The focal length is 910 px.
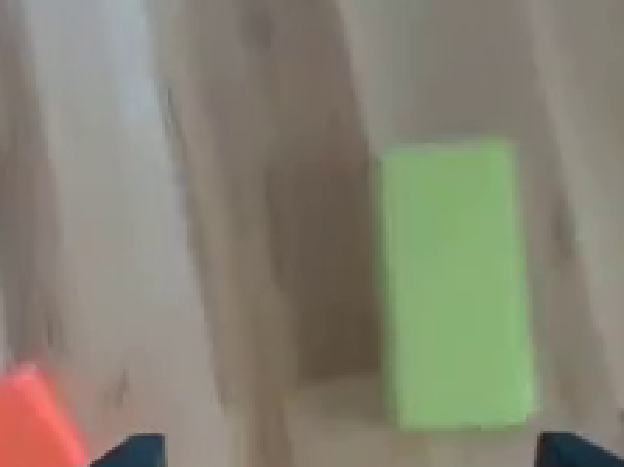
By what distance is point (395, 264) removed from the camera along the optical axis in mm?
197

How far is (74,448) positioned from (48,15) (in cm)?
10.1

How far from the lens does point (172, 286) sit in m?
0.206

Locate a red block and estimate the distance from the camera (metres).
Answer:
(12, 451), 0.181 metres

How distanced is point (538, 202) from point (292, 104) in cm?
6.2

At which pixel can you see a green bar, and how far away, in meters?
(451, 278), 0.197 meters

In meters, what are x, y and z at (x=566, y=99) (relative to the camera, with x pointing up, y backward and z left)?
(0.031, -0.222, -0.060)

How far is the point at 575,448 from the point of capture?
10.1 cm

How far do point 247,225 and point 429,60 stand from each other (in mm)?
59

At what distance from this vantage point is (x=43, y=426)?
183 millimetres

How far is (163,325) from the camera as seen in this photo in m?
0.205

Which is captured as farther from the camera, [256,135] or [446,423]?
[256,135]

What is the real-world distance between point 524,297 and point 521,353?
22 millimetres

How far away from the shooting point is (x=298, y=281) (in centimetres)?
20.9

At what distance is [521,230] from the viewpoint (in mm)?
216

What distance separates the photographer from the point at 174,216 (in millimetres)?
209

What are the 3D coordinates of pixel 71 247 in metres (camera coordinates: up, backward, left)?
(-0.003, -0.206, 0.055)

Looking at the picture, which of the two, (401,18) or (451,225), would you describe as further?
(401,18)
